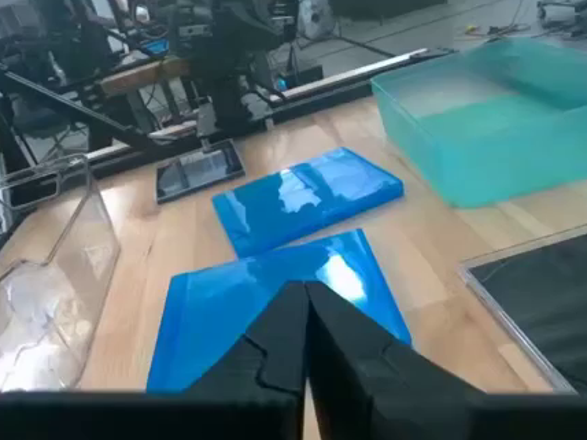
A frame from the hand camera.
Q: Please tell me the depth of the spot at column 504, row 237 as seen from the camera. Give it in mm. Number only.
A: 338
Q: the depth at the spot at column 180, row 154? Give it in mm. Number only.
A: 708
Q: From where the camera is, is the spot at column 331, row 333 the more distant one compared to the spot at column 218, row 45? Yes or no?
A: No
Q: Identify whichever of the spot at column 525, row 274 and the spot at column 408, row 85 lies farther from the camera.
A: spot at column 408, row 85
